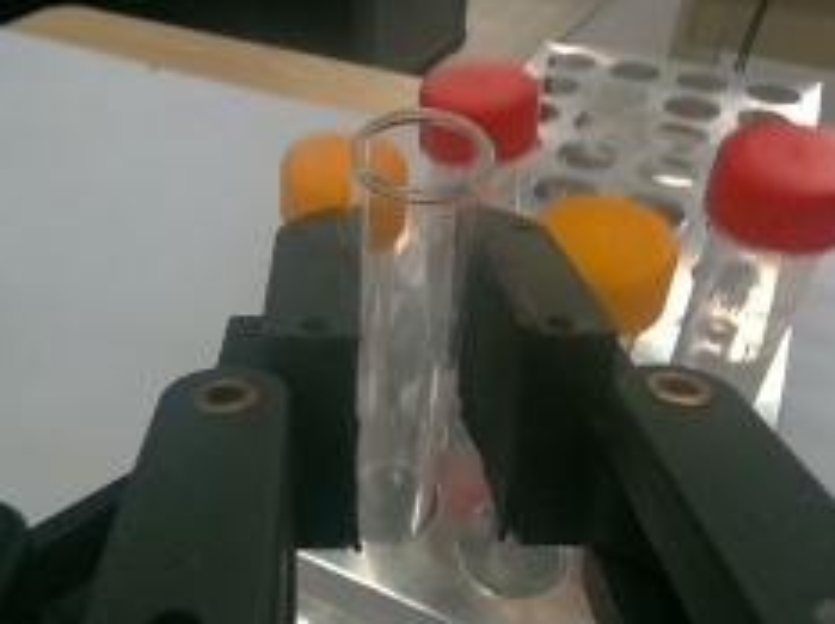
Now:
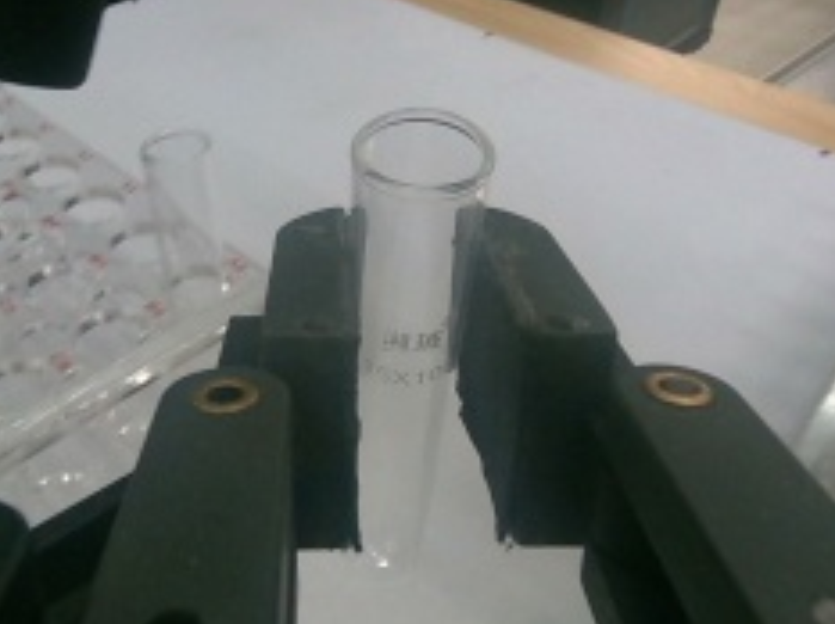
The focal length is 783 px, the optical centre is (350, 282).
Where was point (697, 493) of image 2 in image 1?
on the gripper
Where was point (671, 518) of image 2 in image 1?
on the gripper
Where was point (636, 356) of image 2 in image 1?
hidden
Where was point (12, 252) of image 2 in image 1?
out of view
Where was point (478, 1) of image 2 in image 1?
[163, 38]
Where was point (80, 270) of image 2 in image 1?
out of view
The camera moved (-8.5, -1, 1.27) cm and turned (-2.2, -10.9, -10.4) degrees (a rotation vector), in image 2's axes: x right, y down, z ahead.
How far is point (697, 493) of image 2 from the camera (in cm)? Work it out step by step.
Match in image 1: it moves with the camera, so can't triangulate
Depth by eye ≈ 5.9 cm
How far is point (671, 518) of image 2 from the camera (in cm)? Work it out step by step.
Match in image 1: it moves with the camera, so can't triangulate
Depth by eye ≈ 5.9 cm
